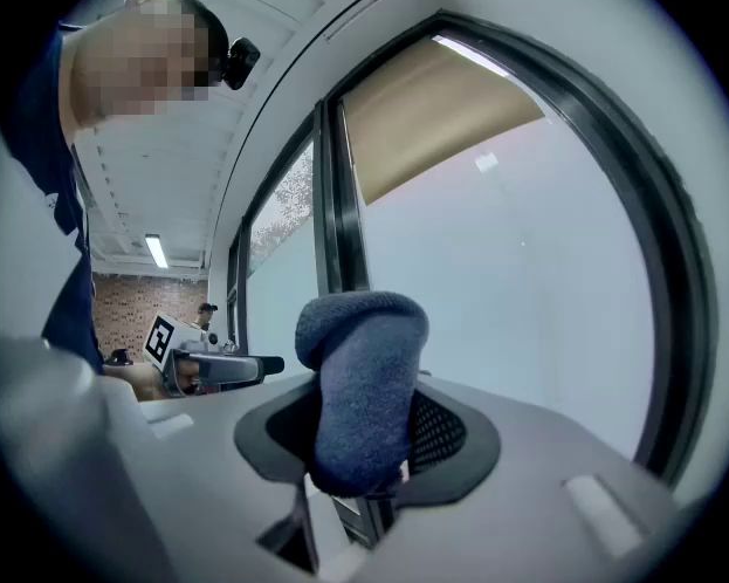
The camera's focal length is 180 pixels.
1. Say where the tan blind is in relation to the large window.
over the window's upper part
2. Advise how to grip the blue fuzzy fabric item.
pinch it gently; it is soft
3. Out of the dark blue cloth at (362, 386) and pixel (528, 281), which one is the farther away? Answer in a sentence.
It's pixel (528, 281).
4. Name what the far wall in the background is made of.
brick
